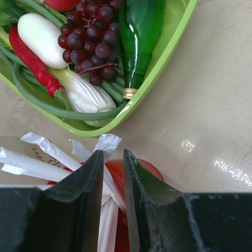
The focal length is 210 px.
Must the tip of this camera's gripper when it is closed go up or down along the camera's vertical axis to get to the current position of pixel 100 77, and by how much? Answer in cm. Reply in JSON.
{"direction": "up", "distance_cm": 9.4}

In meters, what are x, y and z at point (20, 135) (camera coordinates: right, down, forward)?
(-0.221, 0.019, 0.418)

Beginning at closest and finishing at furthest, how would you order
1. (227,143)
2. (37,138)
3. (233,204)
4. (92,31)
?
(233,204)
(37,138)
(92,31)
(227,143)

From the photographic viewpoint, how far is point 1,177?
9.11 inches

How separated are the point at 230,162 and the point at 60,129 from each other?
288 mm

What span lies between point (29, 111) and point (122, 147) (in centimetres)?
21.8

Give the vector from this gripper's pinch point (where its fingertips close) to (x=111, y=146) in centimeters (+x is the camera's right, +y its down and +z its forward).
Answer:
(-0.1, -0.4, 0.8)

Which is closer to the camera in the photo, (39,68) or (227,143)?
(227,143)

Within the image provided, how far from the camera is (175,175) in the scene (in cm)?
30.8

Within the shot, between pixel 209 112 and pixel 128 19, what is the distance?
17.6 cm

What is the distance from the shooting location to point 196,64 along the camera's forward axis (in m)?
0.316

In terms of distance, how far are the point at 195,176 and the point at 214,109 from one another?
0.099m

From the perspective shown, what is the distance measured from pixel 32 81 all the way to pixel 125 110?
8.43 inches

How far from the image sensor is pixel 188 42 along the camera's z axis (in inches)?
12.76

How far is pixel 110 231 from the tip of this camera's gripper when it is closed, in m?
0.085

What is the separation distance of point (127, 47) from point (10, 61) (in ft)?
0.816

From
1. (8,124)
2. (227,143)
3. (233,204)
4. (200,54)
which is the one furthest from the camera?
(8,124)

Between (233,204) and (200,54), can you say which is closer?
(233,204)

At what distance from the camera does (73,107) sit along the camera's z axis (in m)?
0.302

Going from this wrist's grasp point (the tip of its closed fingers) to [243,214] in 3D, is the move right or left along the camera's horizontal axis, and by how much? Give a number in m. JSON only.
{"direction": "right", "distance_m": 0.028}

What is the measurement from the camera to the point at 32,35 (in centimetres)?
32.8

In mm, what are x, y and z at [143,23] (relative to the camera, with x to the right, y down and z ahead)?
(23, -143, 289)

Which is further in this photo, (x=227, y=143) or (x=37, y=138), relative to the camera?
(x=227, y=143)

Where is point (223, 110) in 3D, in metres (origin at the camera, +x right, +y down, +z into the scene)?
(0.136, -0.022, 0.297)

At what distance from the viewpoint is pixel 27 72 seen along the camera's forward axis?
0.383m

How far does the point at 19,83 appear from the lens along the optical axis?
317 mm

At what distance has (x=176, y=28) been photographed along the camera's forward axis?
32.3 centimetres
